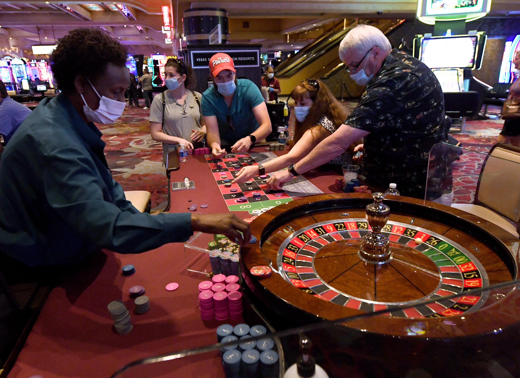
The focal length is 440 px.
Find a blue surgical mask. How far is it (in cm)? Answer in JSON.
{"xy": [362, 76], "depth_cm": 213.5}
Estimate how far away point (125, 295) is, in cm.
145.0
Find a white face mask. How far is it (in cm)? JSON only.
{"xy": [103, 110], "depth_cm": 149.1}
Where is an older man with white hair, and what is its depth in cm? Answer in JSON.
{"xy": [384, 115], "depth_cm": 198.3}
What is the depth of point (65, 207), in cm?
125.9
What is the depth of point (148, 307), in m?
1.381
